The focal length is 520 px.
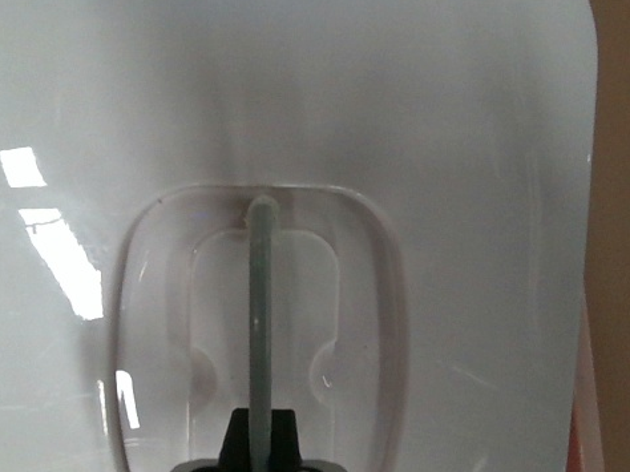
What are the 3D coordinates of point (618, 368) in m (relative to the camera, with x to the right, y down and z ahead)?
(0.227, 0.100, 0.389)

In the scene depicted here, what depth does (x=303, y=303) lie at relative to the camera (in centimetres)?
19.2

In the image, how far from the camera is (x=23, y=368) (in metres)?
0.176

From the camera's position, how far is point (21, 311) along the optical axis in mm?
175

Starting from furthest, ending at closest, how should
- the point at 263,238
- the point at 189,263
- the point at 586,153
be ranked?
the point at 586,153
the point at 189,263
the point at 263,238

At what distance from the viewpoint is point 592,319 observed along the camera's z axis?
383 mm

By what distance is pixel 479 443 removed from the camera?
0.686 feet

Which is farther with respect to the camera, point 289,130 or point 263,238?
point 289,130

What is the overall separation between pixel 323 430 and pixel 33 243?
0.126 metres

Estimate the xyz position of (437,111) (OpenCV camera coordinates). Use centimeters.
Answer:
(4.5, -4.6, 19.2)

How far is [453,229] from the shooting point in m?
0.198

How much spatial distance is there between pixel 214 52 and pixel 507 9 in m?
0.108

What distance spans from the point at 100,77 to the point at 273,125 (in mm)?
61

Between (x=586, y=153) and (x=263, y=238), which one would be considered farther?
(x=586, y=153)

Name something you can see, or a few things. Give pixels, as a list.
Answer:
- clear handle (261, 321)

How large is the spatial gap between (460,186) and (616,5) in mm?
286

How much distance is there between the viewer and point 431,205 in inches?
7.71

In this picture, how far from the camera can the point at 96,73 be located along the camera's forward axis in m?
0.172
